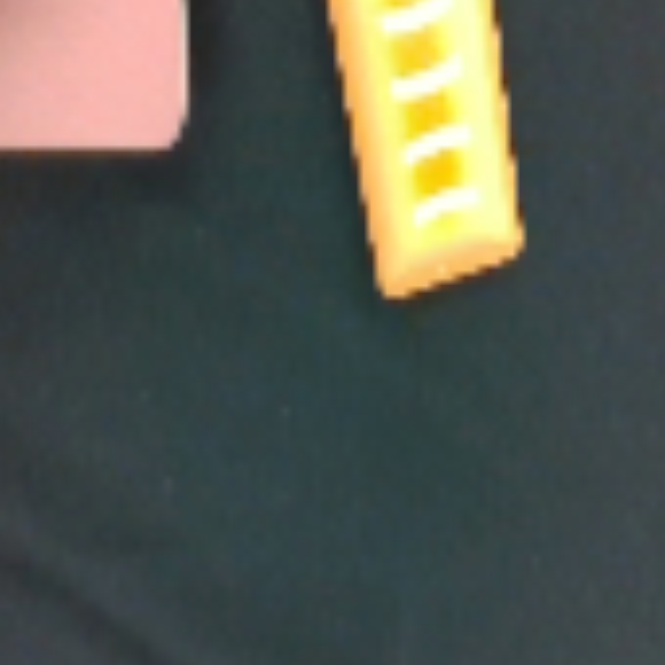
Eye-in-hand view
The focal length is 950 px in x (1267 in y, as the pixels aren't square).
I need the actual distance from the spot at pixel x=661, y=653 to the bread @ x=426, y=74, not the on-screen one. I need it in cm. Just the number.

21.6

Is the spot at pixel x=661, y=653 nearer the camera than the bread @ x=426, y=74, or is it the reverse?

bread @ x=426, y=74

Next, the distance between the spot at pixel x=442, y=410 and the spot at pixel x=488, y=363. I need it in cm. Just the number.

2.2

Calculate the distance from the spot at pixel x=410, y=473 to the spot at pixel x=277, y=481. I need it in cm. Just the number.

5.2

Depth of the spot at pixel x=277, y=481 from the viewer (cm)? Just the number.

37.1

